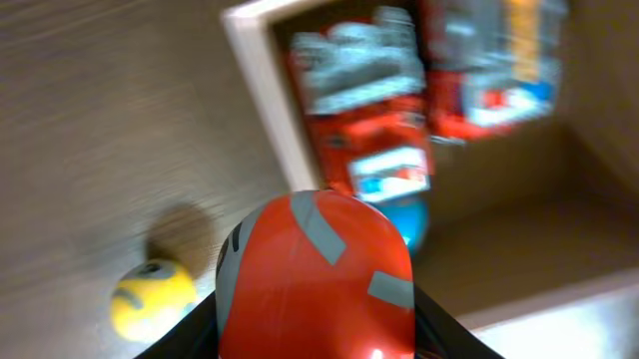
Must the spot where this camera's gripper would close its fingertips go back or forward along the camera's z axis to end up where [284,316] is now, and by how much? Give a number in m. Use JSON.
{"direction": "back", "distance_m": 0.031}

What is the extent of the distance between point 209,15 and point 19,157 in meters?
0.18

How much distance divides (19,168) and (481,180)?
351 mm

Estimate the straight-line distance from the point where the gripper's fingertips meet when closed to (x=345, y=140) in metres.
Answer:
0.09

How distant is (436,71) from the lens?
0.597 feet

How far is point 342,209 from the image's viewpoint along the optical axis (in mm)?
76

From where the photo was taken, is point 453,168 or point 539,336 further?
point 539,336

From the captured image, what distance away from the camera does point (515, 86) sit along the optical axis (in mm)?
155

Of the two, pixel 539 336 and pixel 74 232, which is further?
pixel 539 336

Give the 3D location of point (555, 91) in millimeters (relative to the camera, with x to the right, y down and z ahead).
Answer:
(166, -63, 227)

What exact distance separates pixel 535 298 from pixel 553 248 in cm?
4.6

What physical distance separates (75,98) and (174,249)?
132 millimetres

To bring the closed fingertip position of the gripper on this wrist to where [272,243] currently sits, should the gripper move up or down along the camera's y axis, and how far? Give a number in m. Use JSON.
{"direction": "up", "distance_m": 0.020}

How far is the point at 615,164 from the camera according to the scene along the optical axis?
20.0cm

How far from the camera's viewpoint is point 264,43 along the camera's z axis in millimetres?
127

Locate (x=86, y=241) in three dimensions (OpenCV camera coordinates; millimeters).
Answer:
(-189, 50, 259)

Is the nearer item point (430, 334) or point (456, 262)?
point (430, 334)

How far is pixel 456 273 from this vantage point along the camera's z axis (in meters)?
0.21

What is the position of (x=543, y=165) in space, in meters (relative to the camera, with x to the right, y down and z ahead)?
(0.171, -0.012, 0.247)

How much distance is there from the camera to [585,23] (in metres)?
0.20

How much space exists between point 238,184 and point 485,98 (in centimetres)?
17.5

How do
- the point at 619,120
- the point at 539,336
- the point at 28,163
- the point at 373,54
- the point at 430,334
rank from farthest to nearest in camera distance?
the point at 539,336 > the point at 28,163 > the point at 619,120 > the point at 373,54 > the point at 430,334

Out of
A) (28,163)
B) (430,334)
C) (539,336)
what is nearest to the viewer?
(430,334)

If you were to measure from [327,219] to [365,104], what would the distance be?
4.15 inches

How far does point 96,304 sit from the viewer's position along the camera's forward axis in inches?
11.14

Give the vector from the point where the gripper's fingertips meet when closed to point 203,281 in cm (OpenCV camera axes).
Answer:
(-10.1, 5.4, 18.5)

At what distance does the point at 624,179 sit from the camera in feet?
0.65
